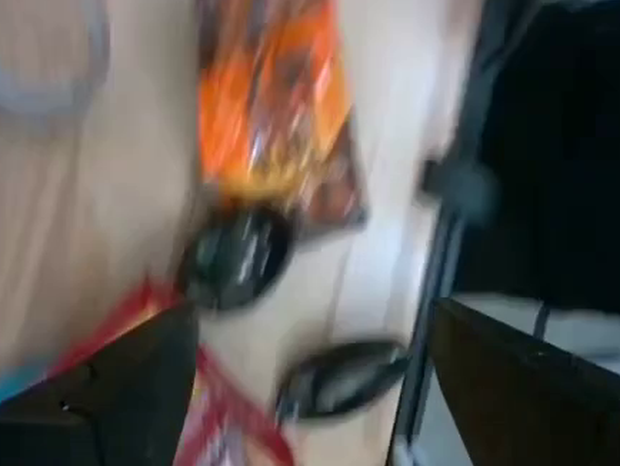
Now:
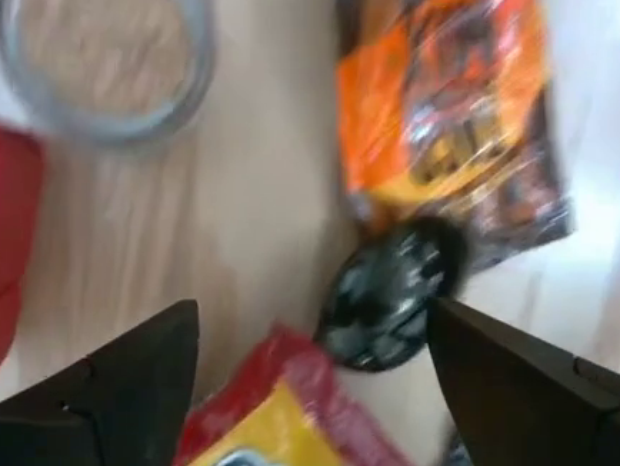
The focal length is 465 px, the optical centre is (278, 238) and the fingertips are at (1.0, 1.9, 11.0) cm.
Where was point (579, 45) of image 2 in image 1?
[372, 90]
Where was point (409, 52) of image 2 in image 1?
[253, 71]
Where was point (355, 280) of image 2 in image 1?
[208, 246]
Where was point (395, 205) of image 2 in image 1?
[240, 192]
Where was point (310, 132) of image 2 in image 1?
[177, 126]
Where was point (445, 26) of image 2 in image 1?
[278, 56]
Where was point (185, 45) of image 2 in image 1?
[84, 46]
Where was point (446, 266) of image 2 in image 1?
[277, 244]
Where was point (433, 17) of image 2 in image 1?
[270, 47]
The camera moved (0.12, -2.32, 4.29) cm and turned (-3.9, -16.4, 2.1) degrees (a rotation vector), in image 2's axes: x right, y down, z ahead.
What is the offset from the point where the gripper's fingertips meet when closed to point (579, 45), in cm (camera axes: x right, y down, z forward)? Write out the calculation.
Same point in image 1: (372, 90)
Lens distortion: small
Without the rotation = (372, 90) rotated by (3.9, 16.4, -2.1) degrees = (521, 29)
Disparity in x = 521 - 579 = -58 px
Pixels from centre = 521 - 278 = 243 px
Depth = (focal length × move right - pixels from centre × move ahead) / disparity = (465 × 0.12 - 243 × 4.29) / (-58) = (55.8 - 1042.47) / (-58) = -986.67 / (-58) = 17.0 cm
Right of the camera ≈ 11.2 cm
Down from the camera ≈ -7.2 cm
From the fingertips = (right, down, depth) - fingertips = (11.2, -7.2, 17.0) - (1.0, 1.9, 11.0) = (10.2, -9.1, 6.0) cm
Would closing now pinch that exact spot? no
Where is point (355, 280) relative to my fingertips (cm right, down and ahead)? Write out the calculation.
Same point in image 1: (208, 246)
Lens distortion: small
Without the rotation = (208, 246) rotated by (3.9, 16.4, -2.1) degrees = (342, 214)
Disparity in y = 214 - 280 = -66 px
Pixels from centre = 214 - 238 = -24 px
Depth = (focal length × move down - pixels from centre × move ahead) / disparity = (465 × (-2.32) - (-24) × 4.29) / (-66) = (-1078.8 - (-102.96)) / (-66) = -975.84 / (-66) = 14.8 cm
Right of the camera = (x - centre x) × depth / focal length = (355 - 278) × 14.8 / 465 = 2.5 cm
Down from the camera = (y - centre y) × depth / focal length = (280 - 238) × 14.8 / 465 = 1.3 cm
From the fingertips = (right, down, depth) - fingertips = (2.5, 1.3, 14.8) - (1.0, 1.9, 11.0) = (1.5, -0.6, 3.8) cm
Would closing now pinch that exact spot? no
